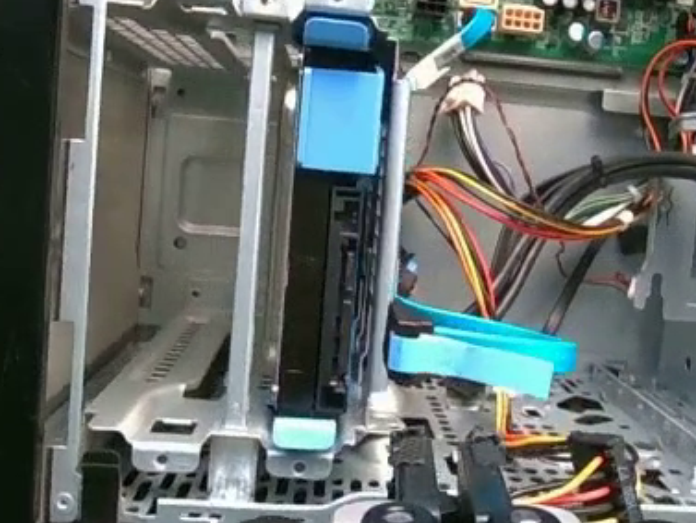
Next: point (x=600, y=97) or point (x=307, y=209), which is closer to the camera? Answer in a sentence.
Out of point (x=600, y=97) and point (x=307, y=209), closest to the camera is point (x=307, y=209).
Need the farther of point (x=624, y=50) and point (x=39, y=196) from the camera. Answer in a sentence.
In terms of distance to the camera, between point (x=624, y=50) and point (x=39, y=196) the larger belongs to point (x=624, y=50).
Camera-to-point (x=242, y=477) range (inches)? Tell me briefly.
The camera depth at point (x=242, y=477) is 8.0 inches.
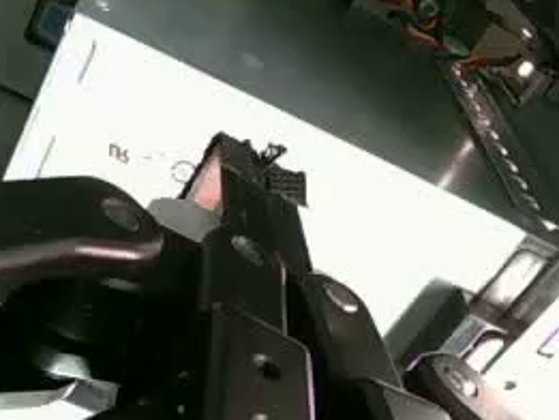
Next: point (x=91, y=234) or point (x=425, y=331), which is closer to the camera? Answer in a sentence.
Out of point (x=91, y=234) and point (x=425, y=331), closest to the camera is point (x=91, y=234).
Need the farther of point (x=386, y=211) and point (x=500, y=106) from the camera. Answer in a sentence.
In terms of distance to the camera, between point (x=386, y=211) and point (x=500, y=106) the larger belongs to point (x=500, y=106).
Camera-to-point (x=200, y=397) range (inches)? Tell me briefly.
The camera depth at point (x=200, y=397) is 3.4 inches.
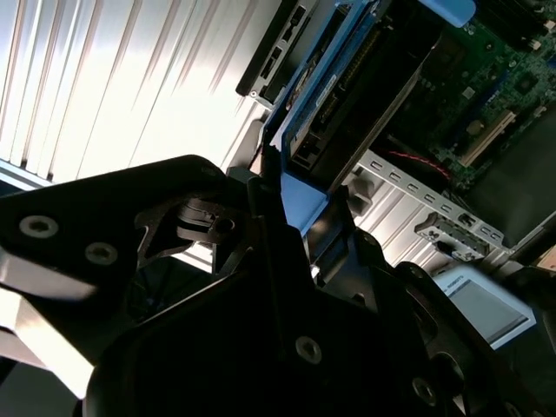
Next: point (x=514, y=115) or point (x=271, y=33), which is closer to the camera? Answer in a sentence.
Out of point (x=514, y=115) and point (x=271, y=33), closest to the camera is point (x=271, y=33).
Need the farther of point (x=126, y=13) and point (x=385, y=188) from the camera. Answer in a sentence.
In terms of distance to the camera, between point (x=126, y=13) and point (x=385, y=188) the larger belongs to point (x=385, y=188).
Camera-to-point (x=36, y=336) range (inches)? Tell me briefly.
The camera depth at point (x=36, y=336) is 2.6 inches.
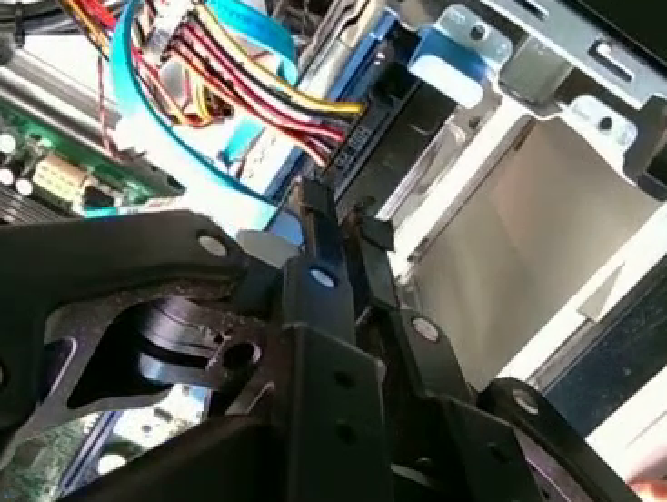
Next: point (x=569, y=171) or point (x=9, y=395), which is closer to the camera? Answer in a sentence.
Out of point (x=569, y=171) and point (x=9, y=395), closest to the camera is point (x=9, y=395).
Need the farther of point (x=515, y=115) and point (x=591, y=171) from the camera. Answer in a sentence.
In terms of distance to the camera, between point (x=515, y=115) and point (x=591, y=171) the larger belongs to point (x=591, y=171).
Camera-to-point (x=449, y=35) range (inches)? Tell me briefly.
The camera depth at point (x=449, y=35) is 6.2 inches.
